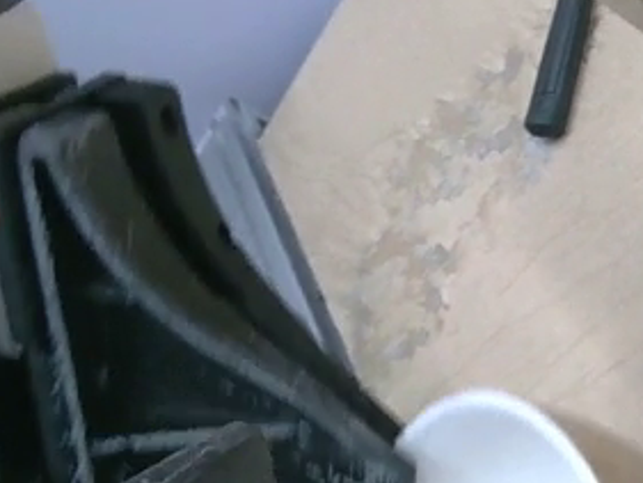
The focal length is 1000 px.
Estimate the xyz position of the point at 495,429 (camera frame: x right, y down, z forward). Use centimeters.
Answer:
(4.2, 4.5, 23.8)

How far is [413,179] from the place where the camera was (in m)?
0.510

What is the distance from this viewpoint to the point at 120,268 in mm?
234

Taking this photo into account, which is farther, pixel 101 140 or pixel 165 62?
pixel 165 62

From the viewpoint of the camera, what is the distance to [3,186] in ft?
0.742

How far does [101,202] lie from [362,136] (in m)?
0.343

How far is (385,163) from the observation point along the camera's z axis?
53.8 centimetres

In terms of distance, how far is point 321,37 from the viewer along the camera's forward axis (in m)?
0.640

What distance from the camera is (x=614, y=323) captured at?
36.5 centimetres

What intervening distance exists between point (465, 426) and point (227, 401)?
5.9 centimetres

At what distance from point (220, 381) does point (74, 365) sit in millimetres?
33

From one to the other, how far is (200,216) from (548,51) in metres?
0.221

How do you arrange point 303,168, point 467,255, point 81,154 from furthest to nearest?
point 303,168 → point 467,255 → point 81,154

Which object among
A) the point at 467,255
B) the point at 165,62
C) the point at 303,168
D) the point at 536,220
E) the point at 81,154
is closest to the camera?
the point at 81,154

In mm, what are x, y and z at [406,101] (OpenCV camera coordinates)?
(46, -73, 537)

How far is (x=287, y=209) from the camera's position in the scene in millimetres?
627

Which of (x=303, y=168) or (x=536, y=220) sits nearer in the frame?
(x=536, y=220)

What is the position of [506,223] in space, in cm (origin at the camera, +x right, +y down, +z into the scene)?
(8.2, -0.9, 43.8)

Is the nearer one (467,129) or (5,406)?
(5,406)

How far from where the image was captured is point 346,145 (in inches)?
22.77

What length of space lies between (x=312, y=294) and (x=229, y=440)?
1.397 ft

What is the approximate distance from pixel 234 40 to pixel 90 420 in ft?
1.520

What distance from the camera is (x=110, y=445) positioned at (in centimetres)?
25.5
